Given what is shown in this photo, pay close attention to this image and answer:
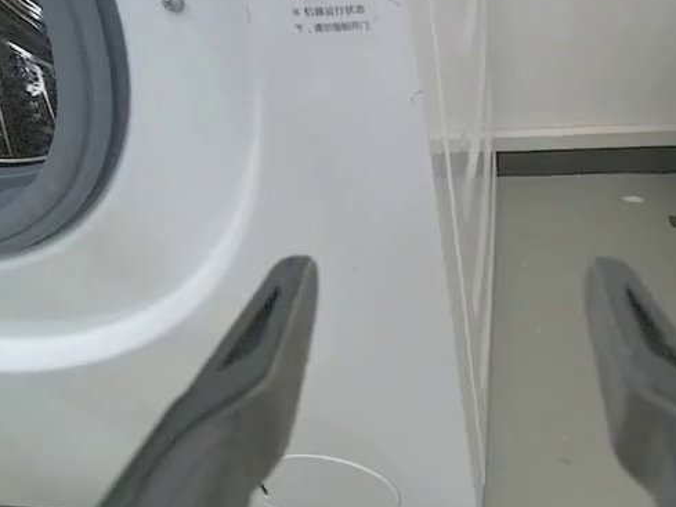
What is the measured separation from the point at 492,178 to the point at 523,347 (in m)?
0.21

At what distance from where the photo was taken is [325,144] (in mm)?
301

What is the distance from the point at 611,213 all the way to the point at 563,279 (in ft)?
0.44

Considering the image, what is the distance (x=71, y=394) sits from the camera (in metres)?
0.48

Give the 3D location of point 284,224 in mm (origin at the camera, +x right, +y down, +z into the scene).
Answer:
(-25, -14, 338)

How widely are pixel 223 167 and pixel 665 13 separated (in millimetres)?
601

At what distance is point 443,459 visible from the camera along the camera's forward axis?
458mm

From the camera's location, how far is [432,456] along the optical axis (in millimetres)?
458

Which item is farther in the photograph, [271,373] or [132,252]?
[132,252]

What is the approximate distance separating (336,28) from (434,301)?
154mm

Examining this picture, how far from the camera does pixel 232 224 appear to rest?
1.184ft

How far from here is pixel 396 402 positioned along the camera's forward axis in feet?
1.39

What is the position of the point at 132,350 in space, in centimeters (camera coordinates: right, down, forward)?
(-12.2, 5.8, 43.3)

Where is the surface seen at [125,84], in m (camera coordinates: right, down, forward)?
(-0.098, -0.079, 0.333)

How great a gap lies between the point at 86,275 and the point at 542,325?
462 millimetres

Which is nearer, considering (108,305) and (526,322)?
(108,305)

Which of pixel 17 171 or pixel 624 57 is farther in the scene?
pixel 624 57

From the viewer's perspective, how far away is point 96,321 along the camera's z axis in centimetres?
45.2

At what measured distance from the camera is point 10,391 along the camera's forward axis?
0.50 meters

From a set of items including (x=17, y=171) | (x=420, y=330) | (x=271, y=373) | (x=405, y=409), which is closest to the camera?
(x=271, y=373)

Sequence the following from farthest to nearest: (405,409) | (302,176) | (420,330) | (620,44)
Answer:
(620,44), (405,409), (420,330), (302,176)

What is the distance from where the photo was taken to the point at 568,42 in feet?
2.52

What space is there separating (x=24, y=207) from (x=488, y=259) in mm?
437
